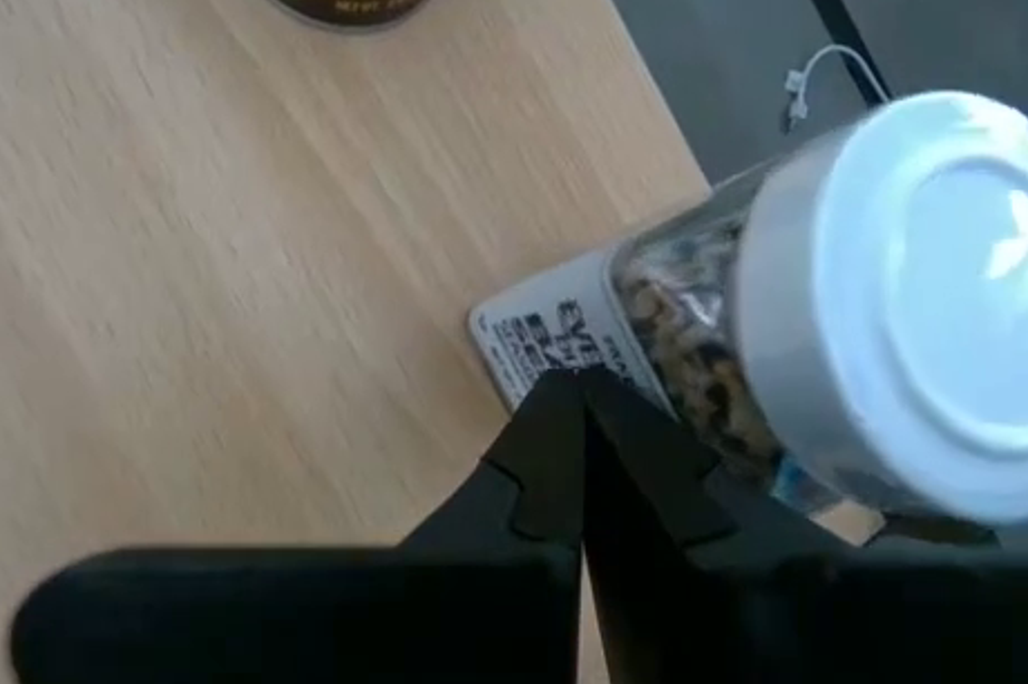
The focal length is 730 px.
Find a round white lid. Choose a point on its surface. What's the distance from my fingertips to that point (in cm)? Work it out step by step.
Where the fingertips would meet: at (578, 408), depth ~ 10.9 cm
Round white lid: at (966, 309), depth ~ 7.0 cm
Ahead = object depth - fingertip depth = 7.0 - 10.9 = -3.9 cm
Right of the fingertips ~ 3.4 cm
Down from the fingertips ~ -1.6 cm
Total distance = sqrt(ahead**2 + right**2 + down**2) = sqrt((-3.9)**2 + 3.4**2 + (-1.6)**2) = 5.4 cm
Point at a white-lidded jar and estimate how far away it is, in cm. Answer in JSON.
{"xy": [865, 314], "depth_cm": 6.7}
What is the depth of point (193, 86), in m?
0.150
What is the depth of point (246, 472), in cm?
14.4
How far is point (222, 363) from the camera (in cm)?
14.5
